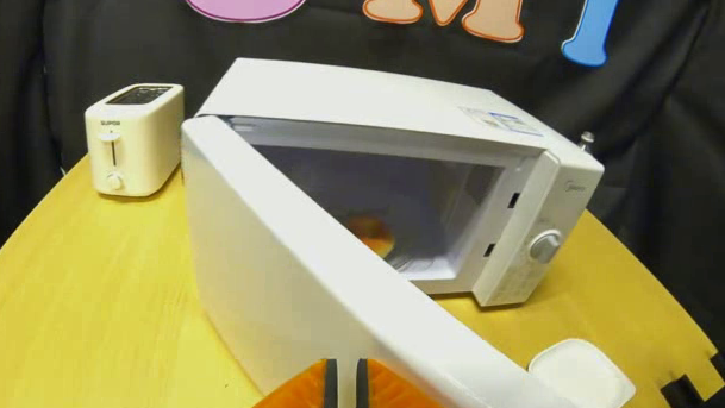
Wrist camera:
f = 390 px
Are the camera and the spot at pixel (573,256) separated by more than 50 centimeters? (yes/no)
yes

Are the camera and the yellow wooden table at (88,341) separated by more than 19 centimeters? (yes/no)
yes

Are the camera and the spot at pixel (498,50) separated by more than 40 centimeters? (yes/no)
yes

